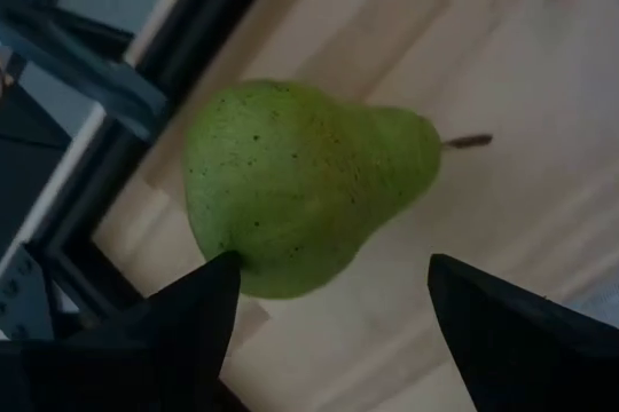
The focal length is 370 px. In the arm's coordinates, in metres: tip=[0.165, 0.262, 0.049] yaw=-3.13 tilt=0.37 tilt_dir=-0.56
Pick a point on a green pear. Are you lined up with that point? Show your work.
Green pear: pixel (299, 184)
Spot straight below the gripper: (345, 270)
Offset right in the picture ≈ -0.011 m
Offset up in the picture ≈ 0.026 m
Picture right, in the arm's axes = (cos(yaw), sin(yaw)) = (cos(-3.13), sin(-3.13)) = (-1.000, -0.012)
Picture up, in the arm's axes = (-sin(yaw), cos(yaw)) = (0.012, -1.000)
Move = offset right × picture right + offset up × picture up = -0.011 × (-1.000, -0.012) + 0.026 × (0.012, -1.000) = (0.011, -0.026) m
Goal = tip + move = (0.165, 0.262) + (0.011, -0.026) = (0.176, 0.236) m
Distance to move = √(0.011² + (-0.026)²) = 0.028 m
Lined up (within 0.02 m)? 0.028 ≥ 0.02, so no
